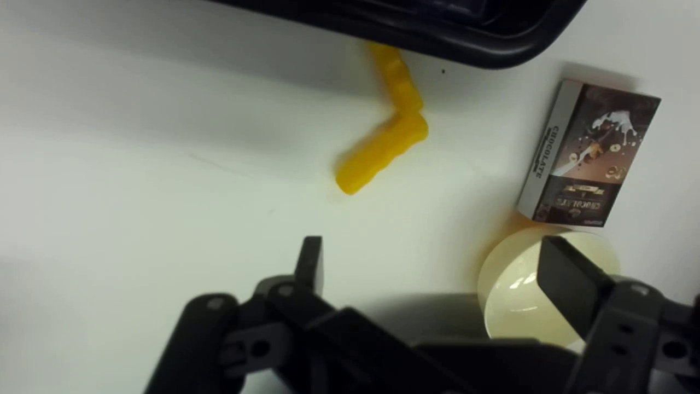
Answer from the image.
At its longest, the small chocolate box measures roughly 72mm.
Side to side, the width of the small chocolate box is about 50mm.
The camera is separated from the small chocolate box by 198mm.
